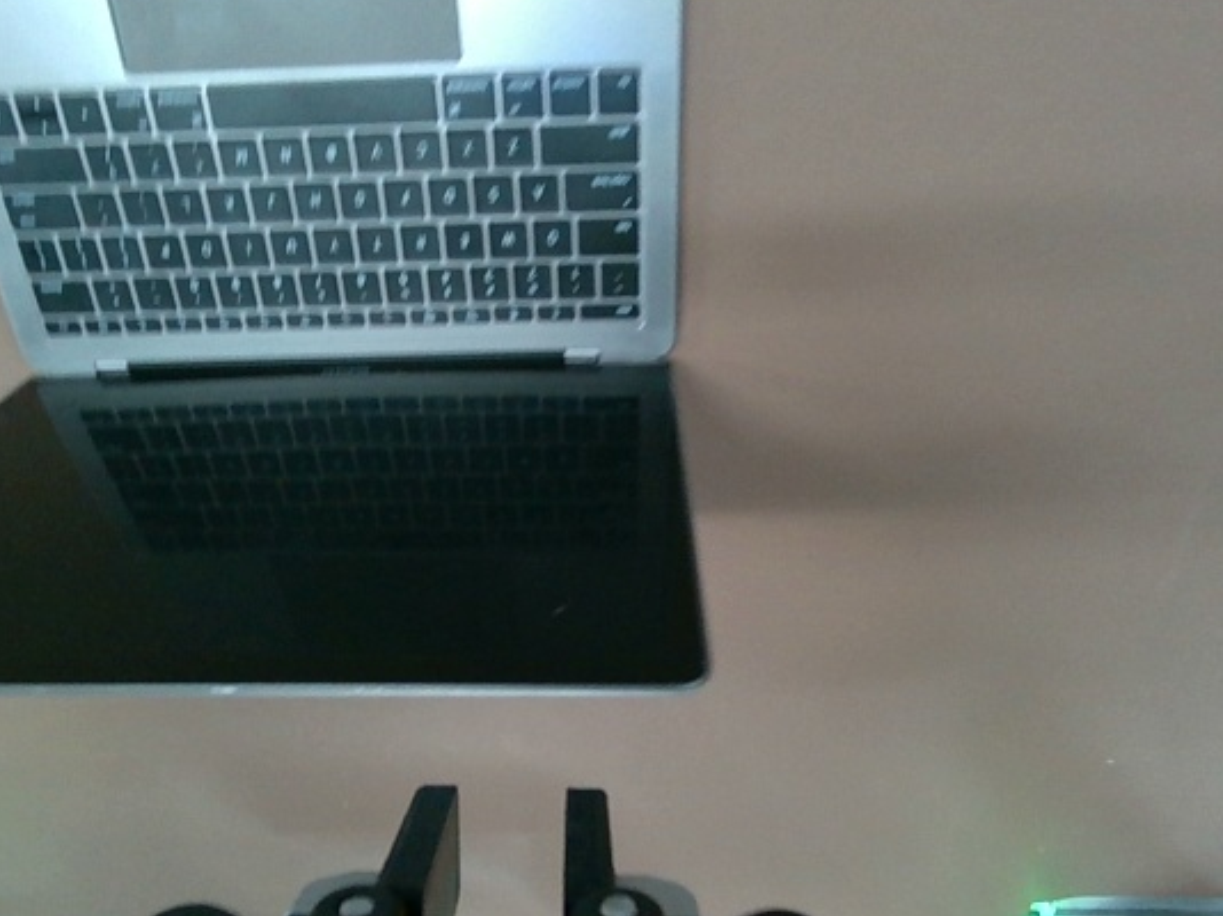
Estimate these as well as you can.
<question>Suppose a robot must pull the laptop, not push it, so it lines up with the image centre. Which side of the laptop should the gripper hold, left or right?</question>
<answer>right</answer>
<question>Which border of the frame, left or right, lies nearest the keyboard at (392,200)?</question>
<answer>left</answer>
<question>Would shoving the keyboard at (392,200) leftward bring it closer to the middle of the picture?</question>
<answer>no</answer>
